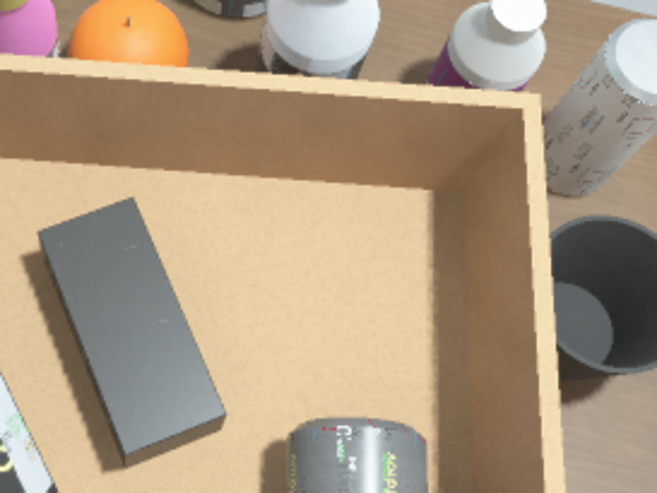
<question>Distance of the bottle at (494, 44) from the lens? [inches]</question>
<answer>25.7 inches</answer>
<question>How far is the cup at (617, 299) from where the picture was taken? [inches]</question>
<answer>27.6 inches</answer>
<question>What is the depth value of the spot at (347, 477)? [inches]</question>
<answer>22.7 inches</answer>
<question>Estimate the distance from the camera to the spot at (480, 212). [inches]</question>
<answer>27.0 inches</answer>
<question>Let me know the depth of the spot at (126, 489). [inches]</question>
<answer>24.7 inches</answer>
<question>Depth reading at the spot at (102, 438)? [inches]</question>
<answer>25.0 inches</answer>
